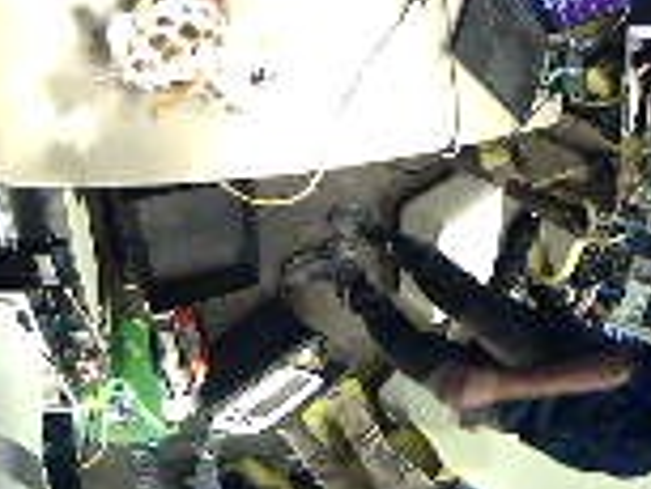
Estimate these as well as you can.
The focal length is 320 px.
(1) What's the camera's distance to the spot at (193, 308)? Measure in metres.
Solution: 1.270 metres.
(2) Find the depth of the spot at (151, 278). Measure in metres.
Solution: 1.072 metres.
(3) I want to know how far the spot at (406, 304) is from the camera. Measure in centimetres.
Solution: 191.2 centimetres.
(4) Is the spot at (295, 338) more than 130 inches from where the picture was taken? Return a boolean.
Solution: False
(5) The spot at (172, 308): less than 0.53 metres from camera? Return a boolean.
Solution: False
